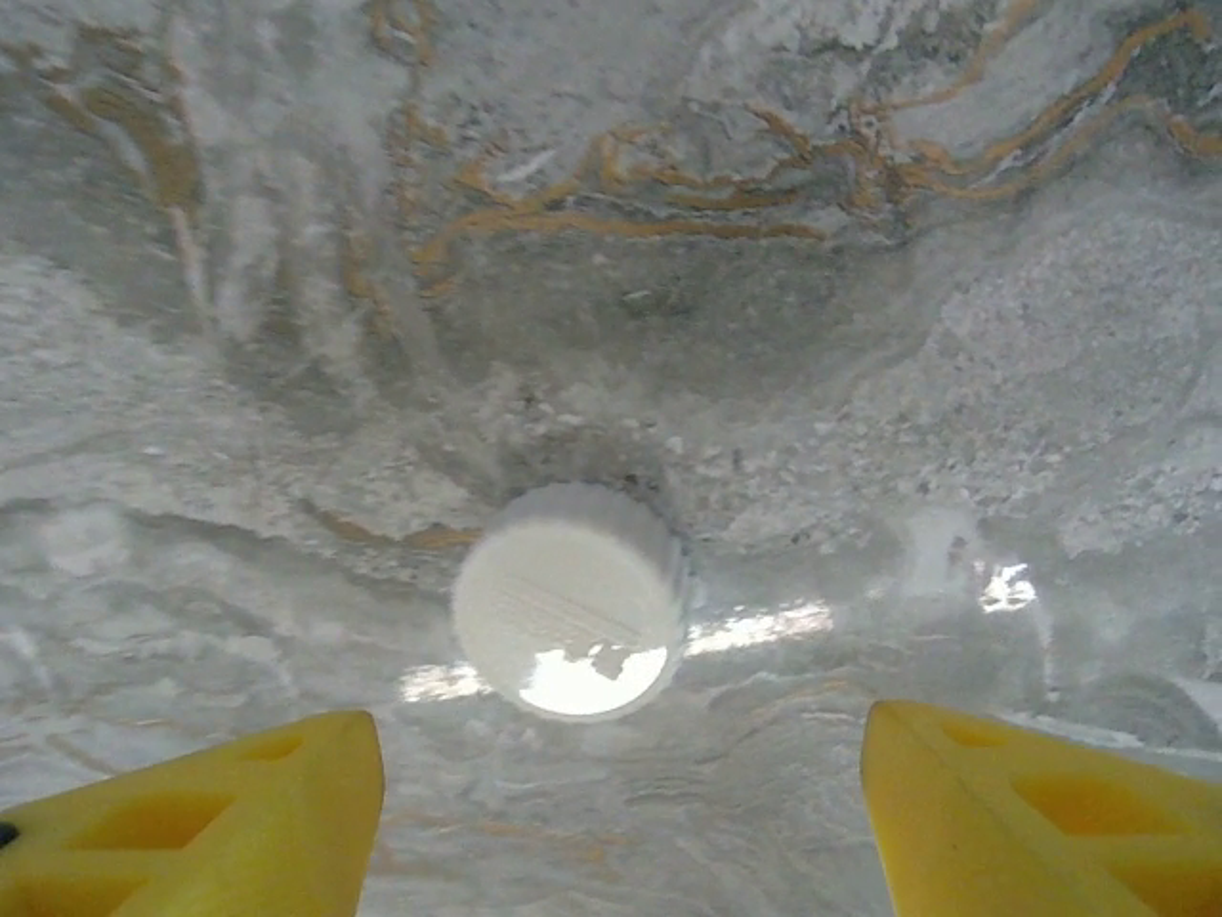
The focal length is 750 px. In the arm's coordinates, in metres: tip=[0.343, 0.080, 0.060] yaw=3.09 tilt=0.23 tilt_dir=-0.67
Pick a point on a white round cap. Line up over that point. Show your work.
White round cap: at (569, 598)
Going straight down, the gripper lands at: (656, 616)
Offset right in the picture ≈ -0.015 m
Offset up in the picture ≈ 0.002 m
Picture right, in the arm's axes = (cos(yaw), sin(yaw)) = (cos(3.09), sin(3.09)) = (-0.999, 0.052)
Picture up, in the arm's axes = (-sin(yaw), cos(yaw)) = (-0.052, -0.999)
Move = offset right × picture right + offset up × picture up = -0.015 × (-0.999, 0.052) + 0.002 × (-0.052, -0.999) = (0.015, -0.003) m
New position = tip + move = (0.343, 0.080) + (0.015, -0.003) = (0.358, 0.077) m
Length of the move = √(0.015² + (-0.003)²) = 0.015 m
Already lined up (within 0.02 m)? 0.015 < 0.02, so yes
